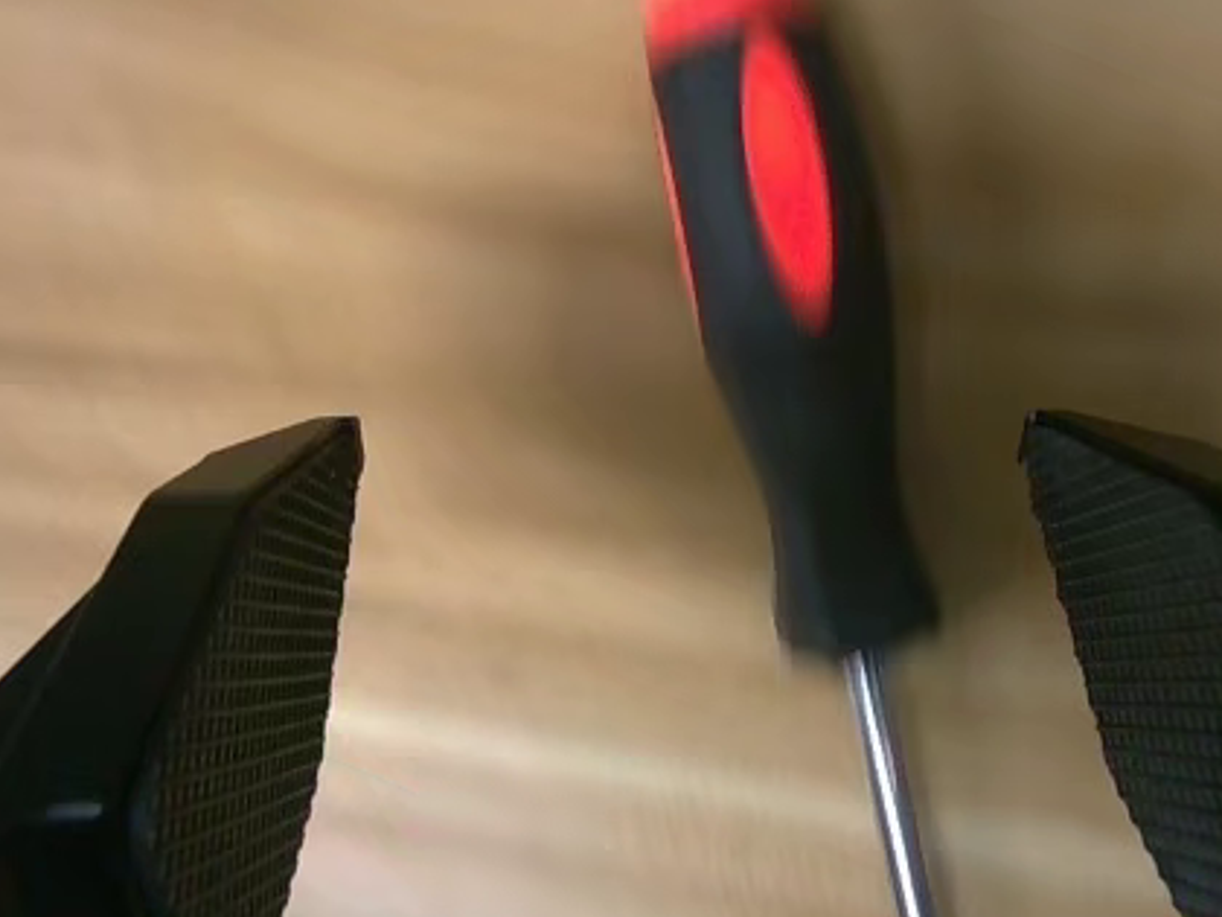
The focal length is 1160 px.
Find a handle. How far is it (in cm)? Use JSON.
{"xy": [781, 318], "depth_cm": 13.7}
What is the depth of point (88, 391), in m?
0.156
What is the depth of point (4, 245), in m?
0.159
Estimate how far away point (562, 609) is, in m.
0.148
